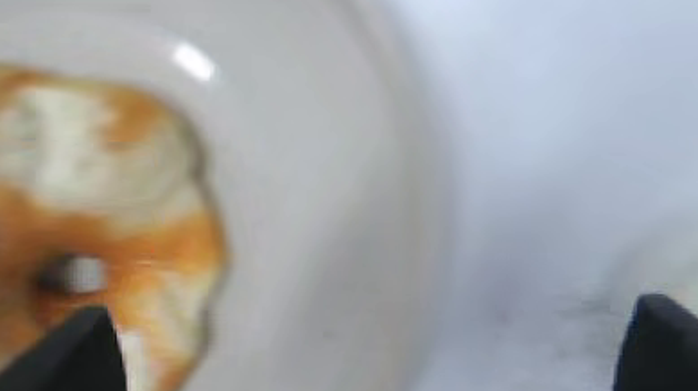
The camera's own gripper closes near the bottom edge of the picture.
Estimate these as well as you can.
Is the plate at pixel (x=365, y=171) less than 7 cm from where the fingers end?
Options: Yes | No

No

